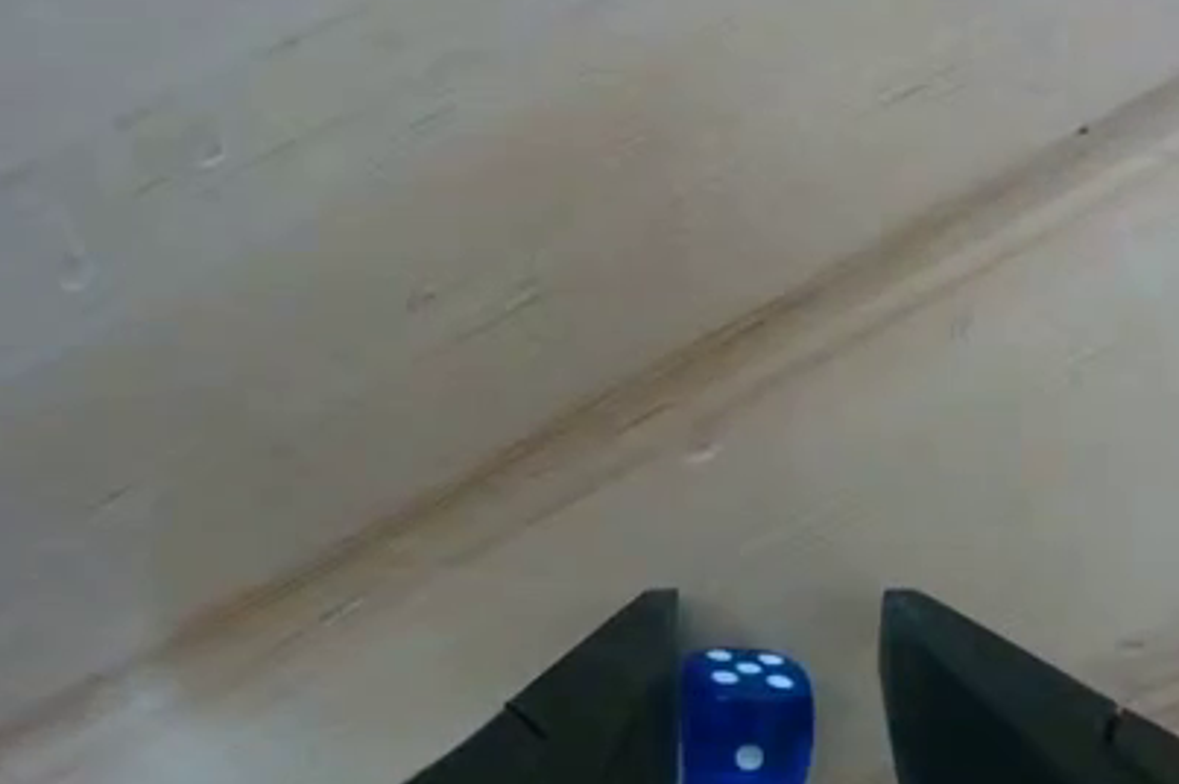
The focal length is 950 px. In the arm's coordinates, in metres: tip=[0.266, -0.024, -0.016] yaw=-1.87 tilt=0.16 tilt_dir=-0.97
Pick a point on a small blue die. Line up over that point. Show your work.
Small blue die: at (747, 735)
Going straight down, the gripper lands at: (787, 621)
Gap right in the image ≈ -0.006 m
Gap up in the image ≈ -0.008 m
Image right, in the arm's axes = (cos(yaw), sin(yaw)) = (cos(-1.87), sin(-1.87)) = (-0.295, -0.956)
Image up, in the arm's axes = (-sin(yaw), cos(yaw)) = (0.956, -0.295)
Move = gap right × image right + gap up × image up = -0.006 × (-0.295, -0.956) + (-0.008) × (0.956, -0.295) = (-0.006, 0.008) m
Target = tip + move = (0.266, -0.024) + (-0.006, 0.008) = (0.260, -0.016) m
Length of the move = √((-0.006)² + 0.008²) = 0.010 m
Lined up already (within 0.02 m)? 0.010 < 0.02, so yes
